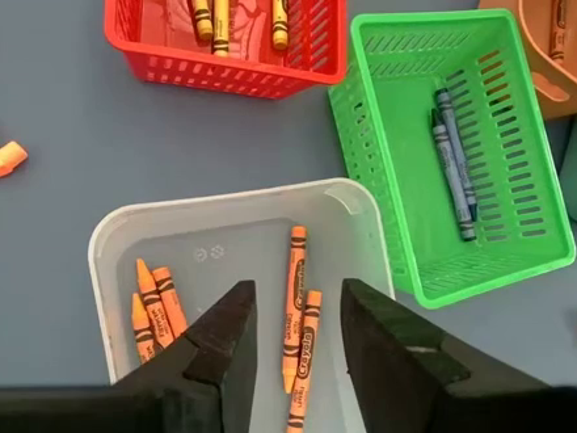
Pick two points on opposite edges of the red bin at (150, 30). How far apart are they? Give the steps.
True size ≈ 10.7 cm
Opposite edges: (119, 49), (345, 49)
Apparent size = 345 − 119 = 226 px
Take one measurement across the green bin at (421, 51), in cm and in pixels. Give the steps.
True size ≈ 11.3 cm
Opposite edges: (349, 174), (542, 124)
Apparent size = √((542 − 349)² + (174 − 124)²) = 199 px
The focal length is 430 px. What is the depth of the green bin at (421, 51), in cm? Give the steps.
Depth = focal length × true size ÷ apparent size = 430 × 11.3 ÷ 199 = 24.4 cm
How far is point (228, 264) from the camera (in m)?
0.239
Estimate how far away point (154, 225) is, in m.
0.199
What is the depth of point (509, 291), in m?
0.294
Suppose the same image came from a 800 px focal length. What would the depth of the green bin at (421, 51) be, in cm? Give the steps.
Depth = focal length × true size ÷ apparent size = 800 × 11.3 ÷ 199 = 45.4 cm
